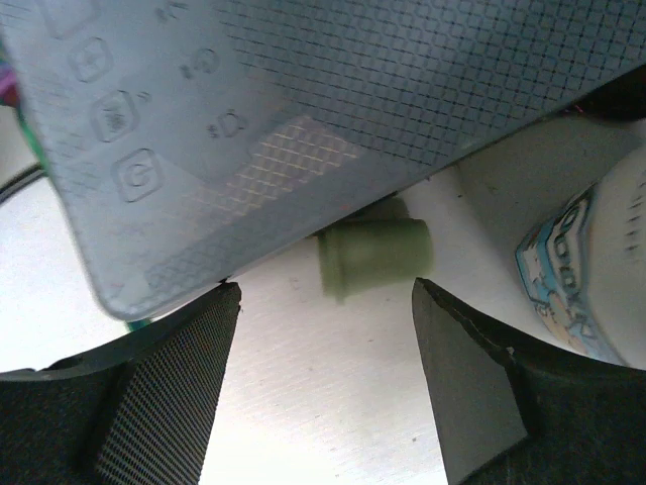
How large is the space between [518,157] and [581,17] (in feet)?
0.179

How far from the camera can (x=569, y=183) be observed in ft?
0.522

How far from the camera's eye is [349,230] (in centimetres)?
14.6

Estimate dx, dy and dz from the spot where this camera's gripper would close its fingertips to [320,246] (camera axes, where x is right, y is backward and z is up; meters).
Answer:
(0.004, 0.001, 0.018)

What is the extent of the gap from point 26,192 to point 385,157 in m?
0.194

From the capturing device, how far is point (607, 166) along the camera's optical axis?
15.7 centimetres

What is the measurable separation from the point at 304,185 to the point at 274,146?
17 mm

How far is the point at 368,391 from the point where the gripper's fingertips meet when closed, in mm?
53

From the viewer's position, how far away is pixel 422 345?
137 mm

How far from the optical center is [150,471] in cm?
8.1

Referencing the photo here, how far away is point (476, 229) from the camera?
0.535 feet

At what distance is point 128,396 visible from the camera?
7.1 cm

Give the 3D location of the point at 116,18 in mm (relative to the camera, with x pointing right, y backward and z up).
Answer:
(-79, -147, 85)

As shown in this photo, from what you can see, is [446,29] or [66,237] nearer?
[446,29]

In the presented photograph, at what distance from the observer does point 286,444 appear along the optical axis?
0.172 metres

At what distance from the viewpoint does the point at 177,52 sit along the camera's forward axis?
0.141 meters

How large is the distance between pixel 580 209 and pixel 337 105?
0.261 ft

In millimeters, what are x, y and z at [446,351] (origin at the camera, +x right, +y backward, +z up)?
(33, -109, -29)

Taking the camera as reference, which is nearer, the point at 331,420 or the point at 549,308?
the point at 549,308

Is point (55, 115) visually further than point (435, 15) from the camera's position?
Yes

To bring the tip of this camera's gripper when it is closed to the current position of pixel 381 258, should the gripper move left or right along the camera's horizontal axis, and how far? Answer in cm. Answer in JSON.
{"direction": "right", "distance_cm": 2.6}

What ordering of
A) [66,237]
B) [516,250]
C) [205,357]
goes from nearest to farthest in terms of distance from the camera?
[205,357], [516,250], [66,237]

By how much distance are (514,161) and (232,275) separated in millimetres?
121

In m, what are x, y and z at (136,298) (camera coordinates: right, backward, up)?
(-0.066, -0.138, -0.019)

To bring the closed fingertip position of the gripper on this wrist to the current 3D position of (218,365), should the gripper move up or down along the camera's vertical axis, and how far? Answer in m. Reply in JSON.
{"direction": "down", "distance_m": 0.021}

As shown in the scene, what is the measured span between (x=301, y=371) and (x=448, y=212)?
0.093 metres

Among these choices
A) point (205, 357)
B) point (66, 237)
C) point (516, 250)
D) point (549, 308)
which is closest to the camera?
point (205, 357)
